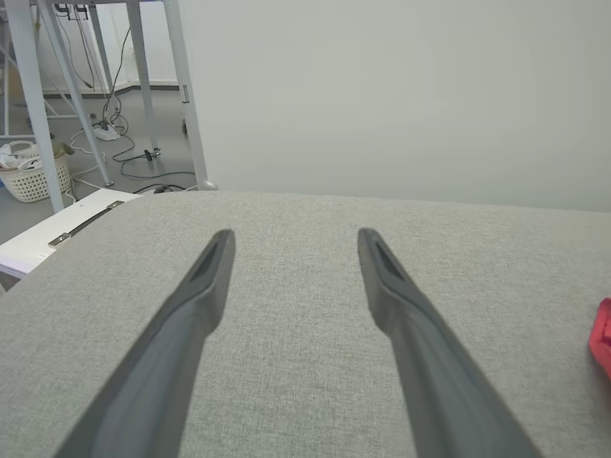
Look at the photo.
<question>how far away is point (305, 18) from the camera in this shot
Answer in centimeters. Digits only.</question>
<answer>49.1</answer>
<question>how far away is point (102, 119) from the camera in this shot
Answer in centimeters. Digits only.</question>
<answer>173.6</answer>
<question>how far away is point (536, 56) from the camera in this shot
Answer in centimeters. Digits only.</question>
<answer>47.8</answer>
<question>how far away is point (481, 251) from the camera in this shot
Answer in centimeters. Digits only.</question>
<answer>31.0</answer>
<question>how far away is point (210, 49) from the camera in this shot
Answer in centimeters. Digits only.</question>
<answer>53.7</answer>
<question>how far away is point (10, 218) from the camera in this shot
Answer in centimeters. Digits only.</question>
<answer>98.8</answer>
